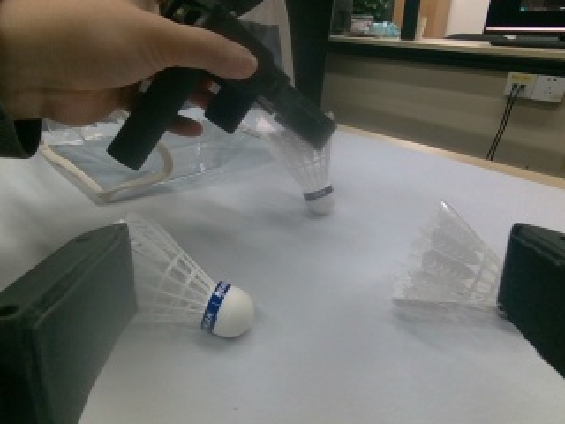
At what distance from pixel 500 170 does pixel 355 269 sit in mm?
345

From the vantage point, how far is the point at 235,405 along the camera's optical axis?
0.166 m

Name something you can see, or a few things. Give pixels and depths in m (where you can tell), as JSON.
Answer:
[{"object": "blue band", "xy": [216, 306]}, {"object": "white feather shuttlecock", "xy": [308, 166], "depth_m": 0.307}]

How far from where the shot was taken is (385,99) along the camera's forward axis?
62.06 inches

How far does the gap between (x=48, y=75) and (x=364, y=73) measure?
1.568 m

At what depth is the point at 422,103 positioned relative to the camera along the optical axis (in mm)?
1479

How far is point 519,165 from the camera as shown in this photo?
1.327m

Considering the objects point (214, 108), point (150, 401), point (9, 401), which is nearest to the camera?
point (9, 401)

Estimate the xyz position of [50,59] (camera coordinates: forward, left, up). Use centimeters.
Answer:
(18.4, 11.3, 7.4)

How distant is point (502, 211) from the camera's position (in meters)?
0.344

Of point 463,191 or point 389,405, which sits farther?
point 463,191

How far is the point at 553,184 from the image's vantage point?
466mm

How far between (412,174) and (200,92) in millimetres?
251

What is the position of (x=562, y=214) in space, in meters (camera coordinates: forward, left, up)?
(0.340, -0.249, -0.002)

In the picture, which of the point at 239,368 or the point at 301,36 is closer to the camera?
the point at 239,368

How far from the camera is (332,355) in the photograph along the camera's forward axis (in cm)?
19.1

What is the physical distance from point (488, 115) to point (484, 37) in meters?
0.347

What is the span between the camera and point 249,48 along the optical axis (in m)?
0.220
